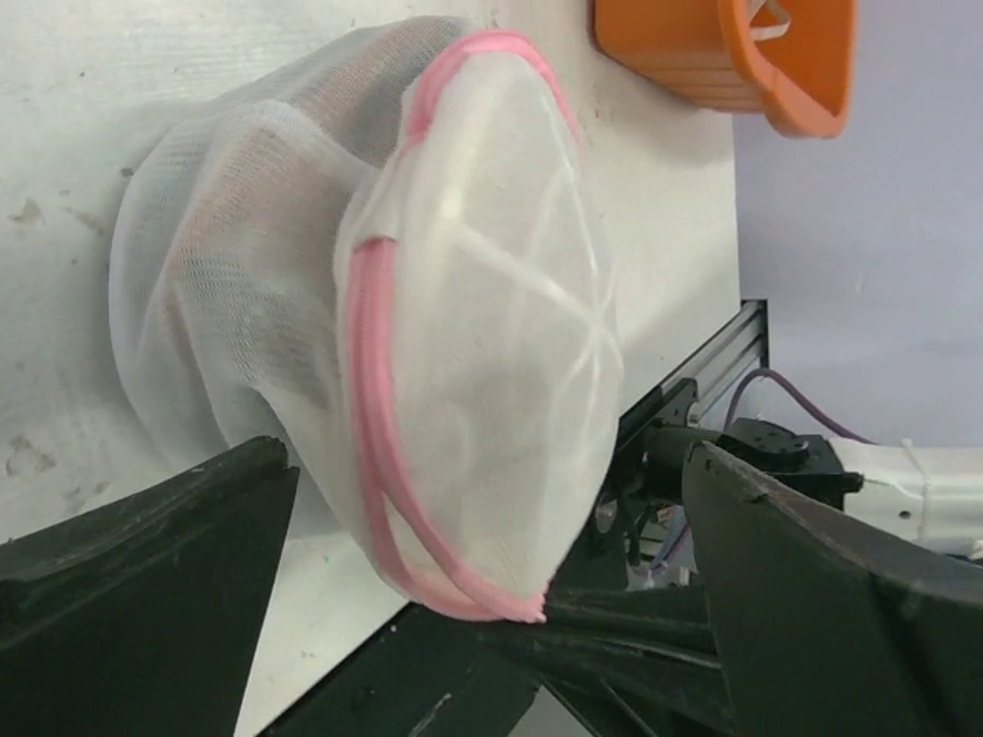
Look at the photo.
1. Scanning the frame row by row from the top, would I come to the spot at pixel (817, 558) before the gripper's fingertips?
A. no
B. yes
A.
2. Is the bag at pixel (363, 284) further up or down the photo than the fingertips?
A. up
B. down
A.
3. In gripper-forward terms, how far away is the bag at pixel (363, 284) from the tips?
20 mm
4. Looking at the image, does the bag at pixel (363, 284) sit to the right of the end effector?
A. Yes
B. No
B.
